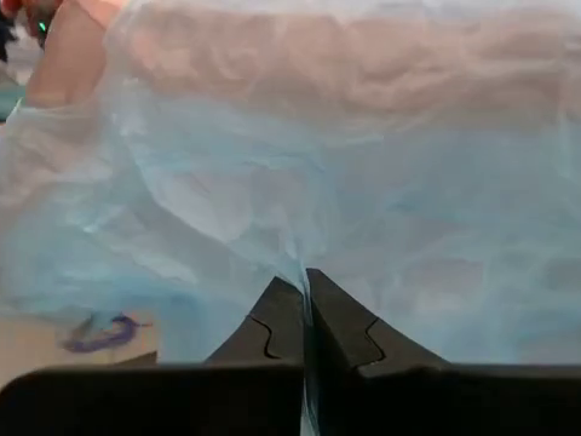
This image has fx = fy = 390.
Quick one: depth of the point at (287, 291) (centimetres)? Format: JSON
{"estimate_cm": 8.9}

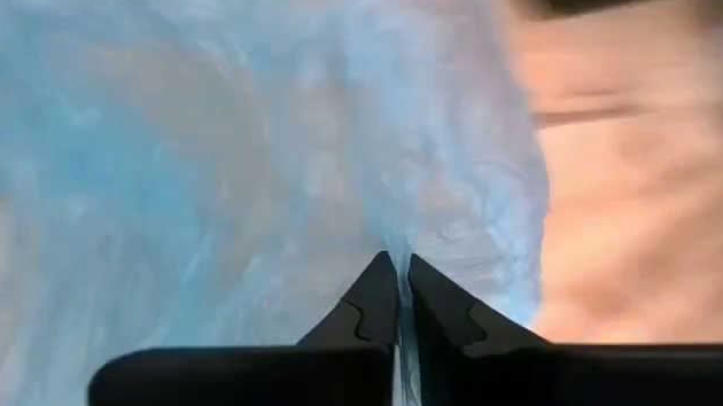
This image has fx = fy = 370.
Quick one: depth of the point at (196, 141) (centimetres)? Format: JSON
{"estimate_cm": 14.6}

